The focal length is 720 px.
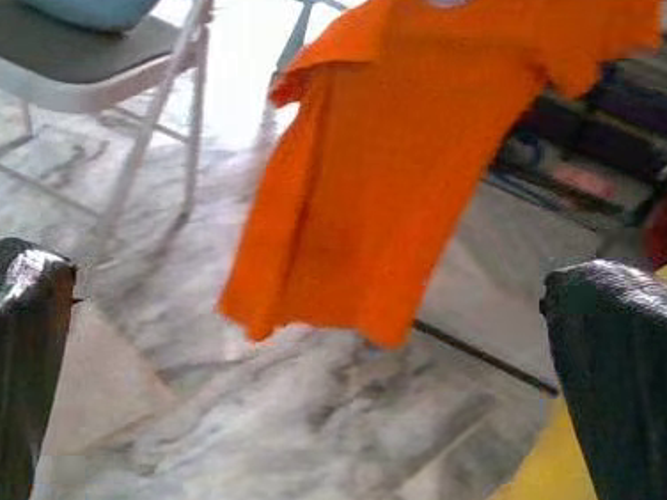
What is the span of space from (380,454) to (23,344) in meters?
1.04

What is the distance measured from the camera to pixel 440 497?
1041 millimetres

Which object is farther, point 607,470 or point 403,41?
point 403,41

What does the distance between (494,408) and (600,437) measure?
1.16 metres

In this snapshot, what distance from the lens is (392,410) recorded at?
1.15 metres

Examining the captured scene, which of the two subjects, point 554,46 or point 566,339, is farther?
point 554,46

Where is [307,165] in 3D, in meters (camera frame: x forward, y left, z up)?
(0.715, 0.027, 0.083)

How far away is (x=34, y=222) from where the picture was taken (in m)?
1.22

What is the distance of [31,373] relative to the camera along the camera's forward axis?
0.08 meters

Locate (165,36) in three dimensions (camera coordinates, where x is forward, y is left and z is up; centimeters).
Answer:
(108.0, 25.8, 32.8)

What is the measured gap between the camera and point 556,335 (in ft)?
0.34

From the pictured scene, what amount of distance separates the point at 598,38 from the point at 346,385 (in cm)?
63.4

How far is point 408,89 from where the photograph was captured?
0.73 meters

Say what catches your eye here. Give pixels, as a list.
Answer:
- orange shirt (433, 116)

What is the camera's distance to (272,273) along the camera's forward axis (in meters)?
0.78

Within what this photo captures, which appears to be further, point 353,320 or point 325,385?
point 325,385

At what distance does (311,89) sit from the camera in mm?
677

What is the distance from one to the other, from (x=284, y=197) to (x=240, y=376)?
0.45 metres
